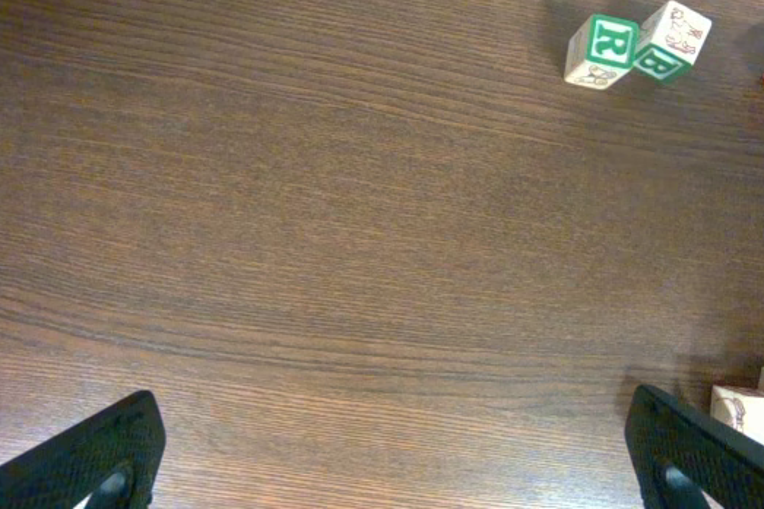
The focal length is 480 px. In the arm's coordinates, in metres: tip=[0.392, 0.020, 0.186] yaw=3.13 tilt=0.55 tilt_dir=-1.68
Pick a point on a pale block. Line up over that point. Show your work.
Pale block: at (753, 411)
Going straight down, the gripper lands at: (377, 332)
Offset right in the picture ≈ 0.216 m
Offset up in the picture ≈ -0.044 m
Picture right, in the arm's axes = (cos(yaw), sin(yaw)) = (cos(3.13), sin(3.13)) = (-1.000, 0.012)
Picture up, in the arm's axes = (-sin(yaw), cos(yaw)) = (-0.012, -1.000)
Move = offset right * picture right + offset up * picture up = 0.216 * (-1.000, 0.012) + (-0.044) * (-0.012, -1.000) = (-0.215, 0.047) m
Target = tip + move = (0.392, 0.020) + (-0.215, 0.047) = (0.177, 0.067) m
Length of the move = sqrt((-0.215)^2 + 0.047^2) = 0.220 m
Already lined up (within 0.02 m)? 0.220 >= 0.02, so no
